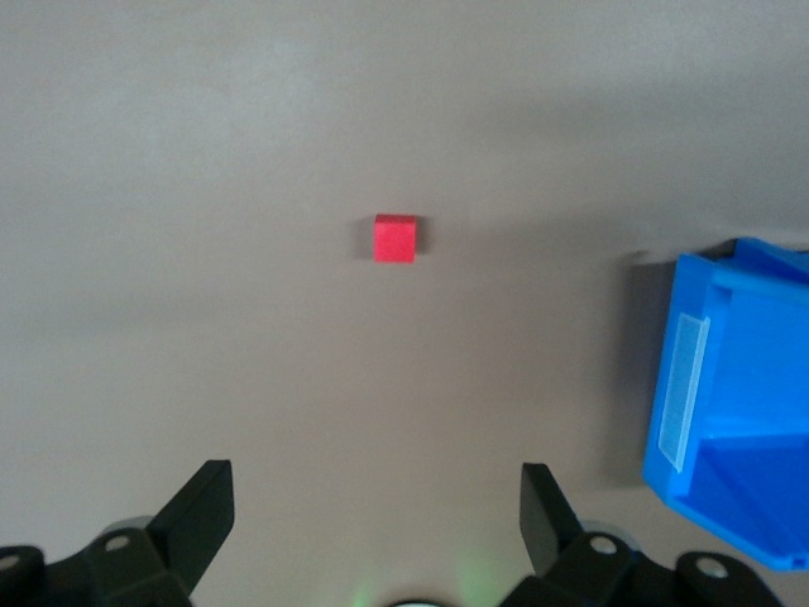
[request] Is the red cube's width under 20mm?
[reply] No.
